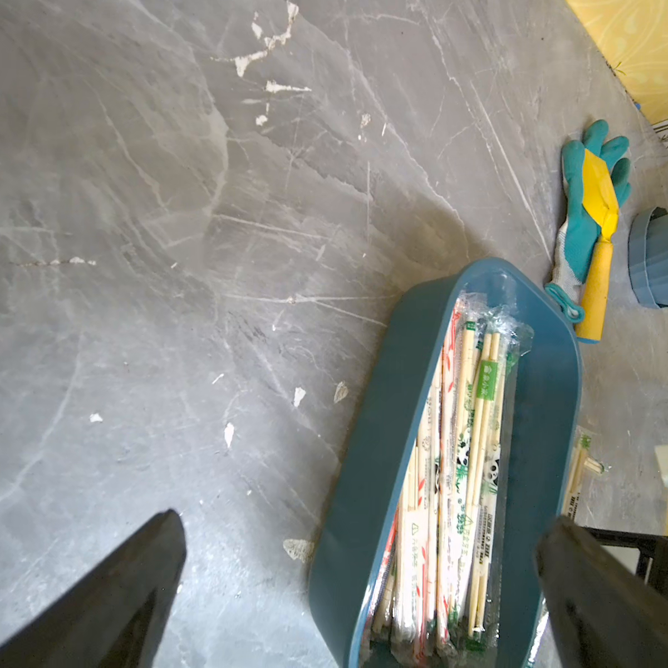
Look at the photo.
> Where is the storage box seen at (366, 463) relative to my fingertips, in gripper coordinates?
0.3 in right, 2.8 in down, 3.6 in forward
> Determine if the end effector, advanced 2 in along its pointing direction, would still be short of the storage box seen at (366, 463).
yes
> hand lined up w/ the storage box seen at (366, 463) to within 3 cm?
no
